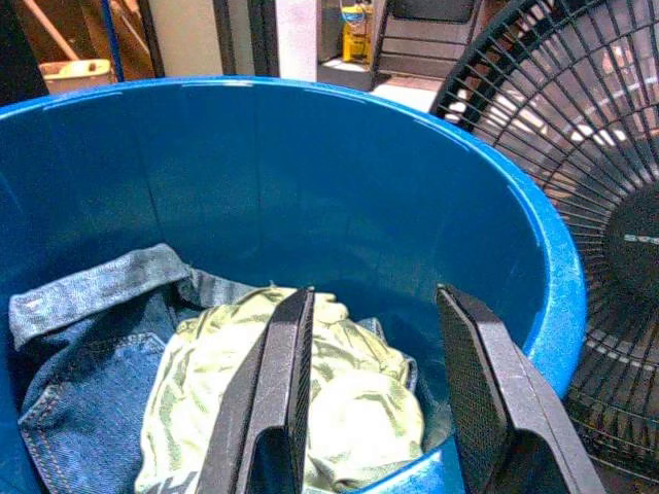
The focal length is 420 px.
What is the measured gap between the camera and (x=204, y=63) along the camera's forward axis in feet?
3.499

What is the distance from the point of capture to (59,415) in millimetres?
243

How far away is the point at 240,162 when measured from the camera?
1.069 ft

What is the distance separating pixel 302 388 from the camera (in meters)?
0.080

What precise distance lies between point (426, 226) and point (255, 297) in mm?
140

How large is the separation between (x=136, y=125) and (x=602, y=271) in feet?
1.084

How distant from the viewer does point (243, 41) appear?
3.377 ft

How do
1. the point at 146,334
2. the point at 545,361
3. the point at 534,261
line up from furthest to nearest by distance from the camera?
the point at 146,334
the point at 534,261
the point at 545,361

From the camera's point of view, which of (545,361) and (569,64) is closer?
(545,361)

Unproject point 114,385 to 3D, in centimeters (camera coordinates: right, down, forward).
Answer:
(-13.6, 9.0, 26.6)

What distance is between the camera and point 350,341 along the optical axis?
10.95 inches

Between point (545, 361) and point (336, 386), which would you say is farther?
point (336, 386)

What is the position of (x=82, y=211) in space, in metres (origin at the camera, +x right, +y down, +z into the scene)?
(-0.175, -0.023, 0.297)

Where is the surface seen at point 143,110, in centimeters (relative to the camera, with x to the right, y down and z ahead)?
(-13.0, -9.3, 29.3)

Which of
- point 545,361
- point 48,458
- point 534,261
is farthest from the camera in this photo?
point 48,458

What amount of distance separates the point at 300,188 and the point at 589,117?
20.0cm

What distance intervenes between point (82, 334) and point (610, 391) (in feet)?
1.149

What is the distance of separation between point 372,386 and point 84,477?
0.163m

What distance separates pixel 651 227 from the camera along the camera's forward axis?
247 millimetres

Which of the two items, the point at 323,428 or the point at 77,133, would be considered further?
the point at 77,133

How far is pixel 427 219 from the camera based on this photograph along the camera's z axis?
0.936 feet

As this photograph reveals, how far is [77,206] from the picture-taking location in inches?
11.57

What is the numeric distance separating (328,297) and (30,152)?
0.727ft
